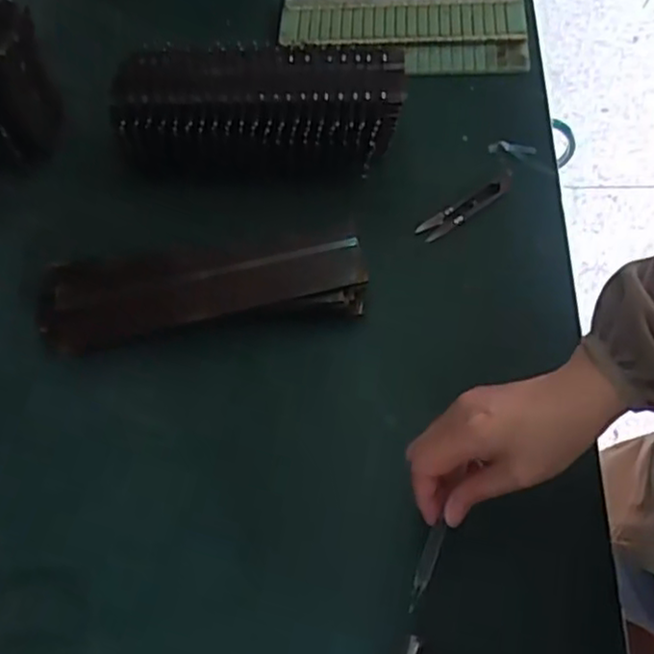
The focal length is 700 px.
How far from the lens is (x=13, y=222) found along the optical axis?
2.286ft

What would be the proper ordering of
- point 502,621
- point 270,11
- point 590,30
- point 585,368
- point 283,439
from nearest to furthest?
point 585,368
point 502,621
point 283,439
point 270,11
point 590,30

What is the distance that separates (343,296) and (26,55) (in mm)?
355

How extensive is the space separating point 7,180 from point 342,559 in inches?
19.60

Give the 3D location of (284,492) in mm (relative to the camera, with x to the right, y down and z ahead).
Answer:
(-33, 126, 533)

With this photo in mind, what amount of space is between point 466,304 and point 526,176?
0.491 ft

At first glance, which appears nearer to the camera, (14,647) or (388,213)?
(14,647)

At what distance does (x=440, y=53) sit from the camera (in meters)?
0.744

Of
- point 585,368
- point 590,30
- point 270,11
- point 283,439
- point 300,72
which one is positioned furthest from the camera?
point 590,30

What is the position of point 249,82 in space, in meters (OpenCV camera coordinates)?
(-0.070, -0.222, 0.633)

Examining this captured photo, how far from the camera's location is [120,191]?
73.4 centimetres

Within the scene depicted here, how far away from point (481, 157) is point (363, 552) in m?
0.401

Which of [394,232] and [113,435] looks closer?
[113,435]

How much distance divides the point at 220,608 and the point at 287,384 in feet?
0.577

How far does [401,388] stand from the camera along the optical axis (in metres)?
0.583

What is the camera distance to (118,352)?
593 mm

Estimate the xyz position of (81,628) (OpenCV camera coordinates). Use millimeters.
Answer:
(-180, 221, 511)

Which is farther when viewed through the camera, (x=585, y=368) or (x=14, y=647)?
(x=14, y=647)

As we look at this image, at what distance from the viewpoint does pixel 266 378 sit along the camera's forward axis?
572mm

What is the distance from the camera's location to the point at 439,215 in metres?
0.658

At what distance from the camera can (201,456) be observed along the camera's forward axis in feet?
1.814

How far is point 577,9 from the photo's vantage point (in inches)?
71.21

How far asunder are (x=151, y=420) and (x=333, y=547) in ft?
0.588
